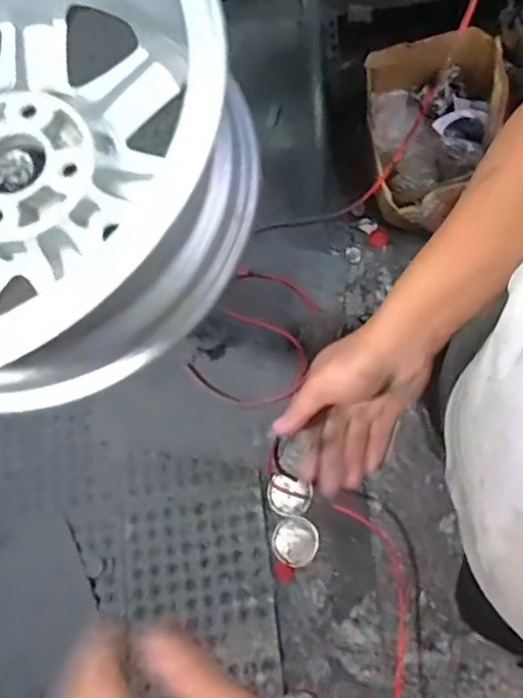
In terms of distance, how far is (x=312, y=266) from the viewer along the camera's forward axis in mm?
1533

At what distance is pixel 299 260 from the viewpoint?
1538mm

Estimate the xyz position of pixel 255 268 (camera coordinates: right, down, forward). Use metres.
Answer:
(-0.012, -0.200, 1.522)

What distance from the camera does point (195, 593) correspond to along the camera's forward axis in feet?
4.78

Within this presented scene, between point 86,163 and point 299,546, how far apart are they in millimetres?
1100

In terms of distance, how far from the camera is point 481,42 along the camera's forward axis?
1351mm

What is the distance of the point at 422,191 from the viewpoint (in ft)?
4.69

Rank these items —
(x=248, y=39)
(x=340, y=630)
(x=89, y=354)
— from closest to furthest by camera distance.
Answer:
(x=89, y=354)
(x=340, y=630)
(x=248, y=39)

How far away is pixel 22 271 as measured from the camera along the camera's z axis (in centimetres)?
55.7

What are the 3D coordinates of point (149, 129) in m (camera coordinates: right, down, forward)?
(-0.100, -0.197, 0.555)

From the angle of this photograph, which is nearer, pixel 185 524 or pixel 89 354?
pixel 89 354

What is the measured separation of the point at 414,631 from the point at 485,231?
115.8 centimetres

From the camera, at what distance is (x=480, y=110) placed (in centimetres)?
136.1

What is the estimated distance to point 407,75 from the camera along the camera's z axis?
1.45 m

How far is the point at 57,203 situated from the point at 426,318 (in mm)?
324

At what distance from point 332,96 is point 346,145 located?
0.425ft

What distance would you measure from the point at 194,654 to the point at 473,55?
1.45 meters

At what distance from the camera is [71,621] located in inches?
63.41

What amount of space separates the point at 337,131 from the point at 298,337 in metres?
0.56

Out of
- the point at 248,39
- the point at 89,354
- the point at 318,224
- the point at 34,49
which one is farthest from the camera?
the point at 248,39

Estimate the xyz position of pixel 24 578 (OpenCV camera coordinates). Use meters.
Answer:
(-0.526, 0.506, 1.605)

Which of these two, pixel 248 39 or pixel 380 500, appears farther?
pixel 248 39
